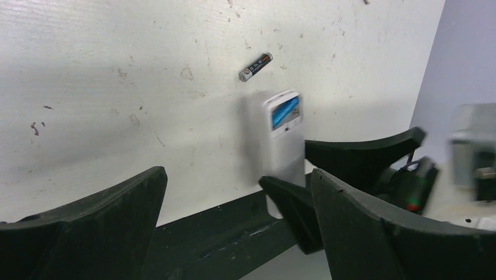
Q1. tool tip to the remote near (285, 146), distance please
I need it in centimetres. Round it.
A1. 10cm.

